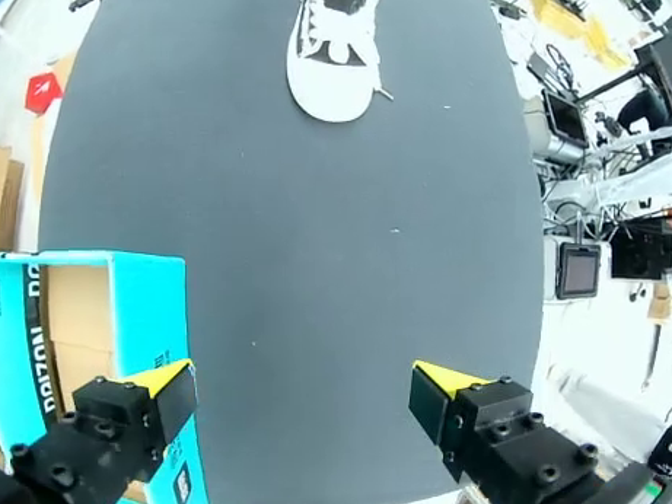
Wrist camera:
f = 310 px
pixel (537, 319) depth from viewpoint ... 14.1 in.
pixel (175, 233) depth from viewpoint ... 11.7 in.
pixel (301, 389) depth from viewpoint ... 12.3 in.
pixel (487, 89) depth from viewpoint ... 14.0 in.
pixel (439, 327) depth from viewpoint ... 13.2 in.
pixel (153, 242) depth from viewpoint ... 11.6 in.
